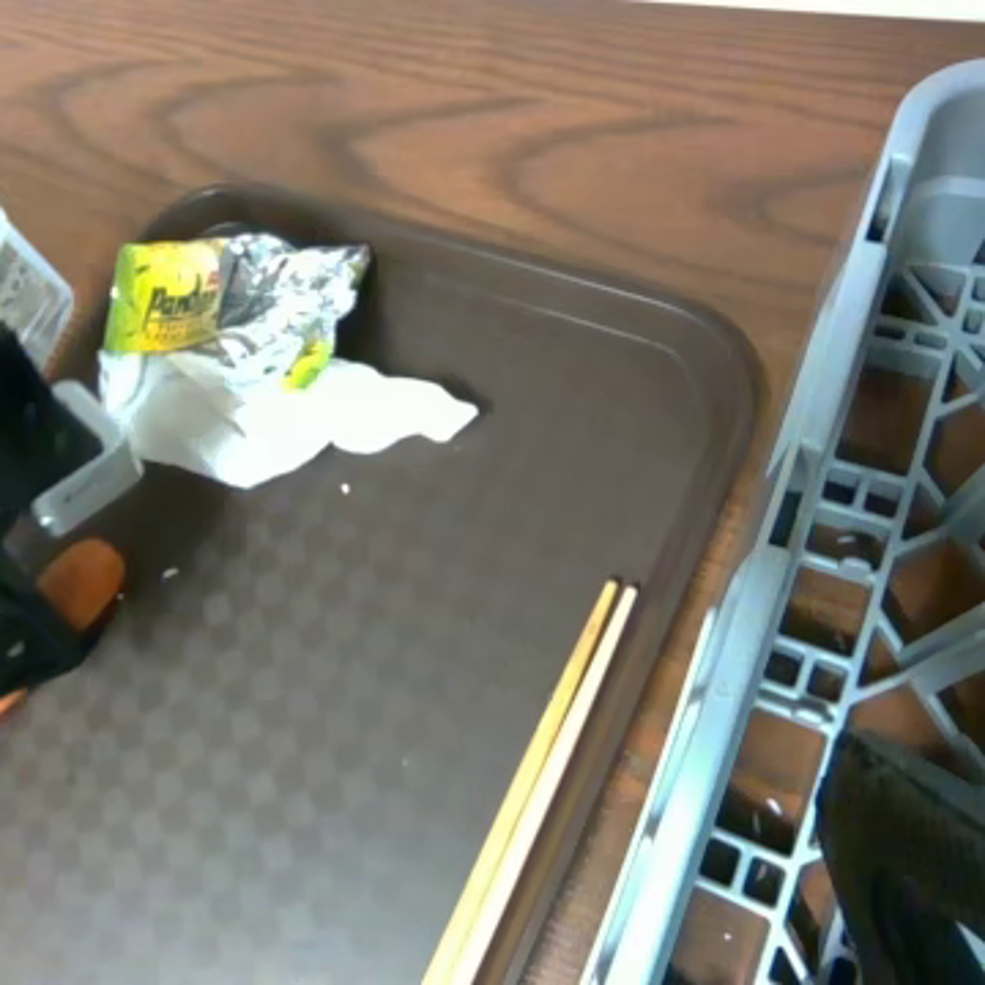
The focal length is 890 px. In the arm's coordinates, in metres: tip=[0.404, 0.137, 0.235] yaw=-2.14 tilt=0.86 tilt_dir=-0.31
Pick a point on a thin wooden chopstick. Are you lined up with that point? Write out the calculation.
Thin wooden chopstick: at (556, 710)
Going straight down, the gripper lands at: (567, 842)
Offset right in the image ≈ 0.000 m
Offset up in the image ≈ 0.045 m
Image right, in the arm's axes = (cos(yaw), sin(yaw)) = (cos(-2.14), sin(-2.14)) = (-0.539, -0.842)
Image up, in the arm's axes = (-sin(yaw), cos(yaw)) = (0.842, -0.539)
Move = offset right · image right + offset up · image up = 0.000 · (-0.539, -0.842) + 0.045 · (0.842, -0.539) = (0.038, -0.024) m
Target = tip + move = (0.404, 0.137) + (0.038, -0.024) = (0.442, 0.113) m
Distance to move = √(0.038² + (-0.024)²) = 0.045 m
Lined up (within 0.02 m)? 0.045 ≥ 0.02, so no
